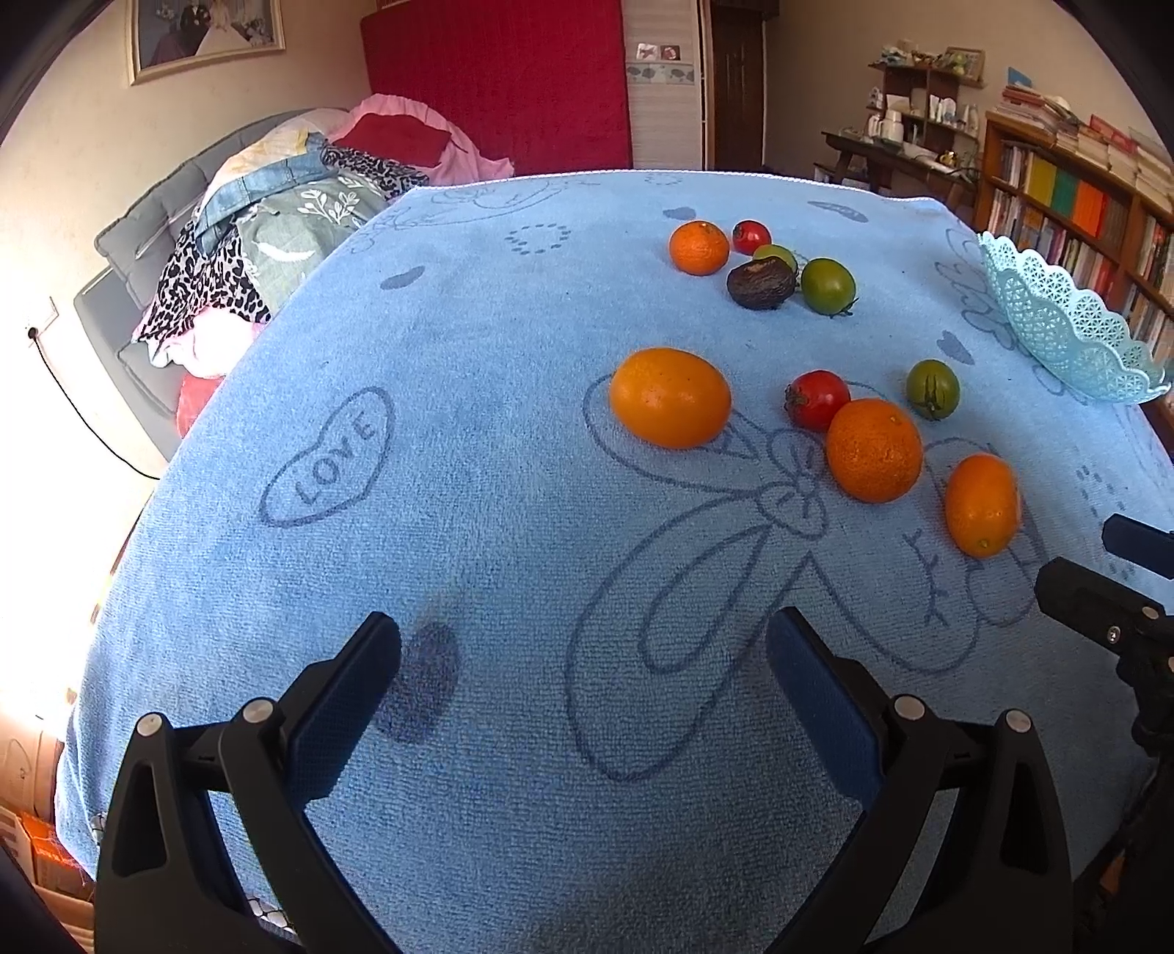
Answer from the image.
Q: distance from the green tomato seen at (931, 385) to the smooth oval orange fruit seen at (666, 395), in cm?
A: 13.6 cm
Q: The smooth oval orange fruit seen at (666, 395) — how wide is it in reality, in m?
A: 0.043 m
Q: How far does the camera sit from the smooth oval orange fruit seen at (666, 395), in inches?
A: 5.9 in
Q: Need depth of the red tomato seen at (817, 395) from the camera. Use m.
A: 0.160 m
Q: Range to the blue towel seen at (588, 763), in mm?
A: 102 mm
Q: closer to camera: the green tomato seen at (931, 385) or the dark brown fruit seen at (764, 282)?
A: the green tomato
